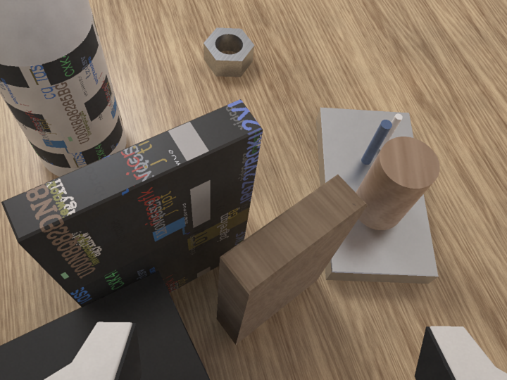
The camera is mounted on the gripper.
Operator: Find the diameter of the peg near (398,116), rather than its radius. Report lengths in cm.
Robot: 0.4 cm
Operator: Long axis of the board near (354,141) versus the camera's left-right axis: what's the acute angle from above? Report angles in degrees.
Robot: 89 degrees
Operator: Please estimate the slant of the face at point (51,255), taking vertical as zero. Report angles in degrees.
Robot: 0 degrees
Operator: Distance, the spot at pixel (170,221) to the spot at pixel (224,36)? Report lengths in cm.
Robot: 20.1 cm
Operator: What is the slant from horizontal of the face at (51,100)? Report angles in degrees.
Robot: 90 degrees
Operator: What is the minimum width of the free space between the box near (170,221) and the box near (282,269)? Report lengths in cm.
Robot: 2.2 cm
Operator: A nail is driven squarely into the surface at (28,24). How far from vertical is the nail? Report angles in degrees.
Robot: 66 degrees
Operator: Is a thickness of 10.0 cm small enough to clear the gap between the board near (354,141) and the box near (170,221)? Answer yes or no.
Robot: no
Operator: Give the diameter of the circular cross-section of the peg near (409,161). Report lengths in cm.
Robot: 3.2 cm
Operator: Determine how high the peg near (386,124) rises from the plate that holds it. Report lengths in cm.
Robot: 4.0 cm
